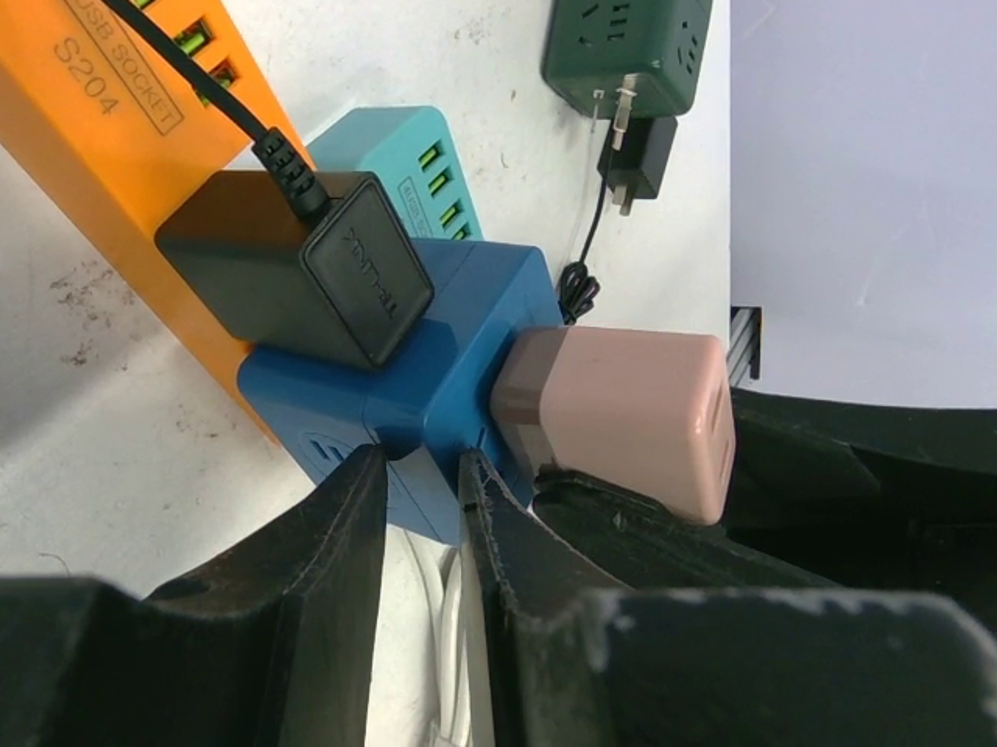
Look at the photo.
> Which should a helper touch first if told to work through the objects from left to right in this photo, the black adapter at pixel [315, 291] or the short orange plastic power strip at pixel [89, 109]?
the short orange plastic power strip
> To wedge a folded napkin into the gap between the black adapter and the short orange plastic power strip at pixel [89, 109], which side of the black adapter should it go against, from the camera's view: left or right?
left
> Viewing this photo on a small screen that starts at the top and scrolls down, which of the teal power strip at pixel [388, 140] or the black adapter comes into view first?
the teal power strip
> Suppose both were swapped for identical balls at the same spots. Which ball would appear larger, the black adapter or the teal power strip at pixel [388, 140]?
the black adapter
> Flicking between left and right images of a stereo camera here, which would appear to jump more: the blue cube plug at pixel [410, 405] or the teal power strip at pixel [388, 140]?
the blue cube plug
> If y grows downward from the top of the photo, does the blue cube plug have a smaller y than the short orange plastic power strip at pixel [89, 109]?
no
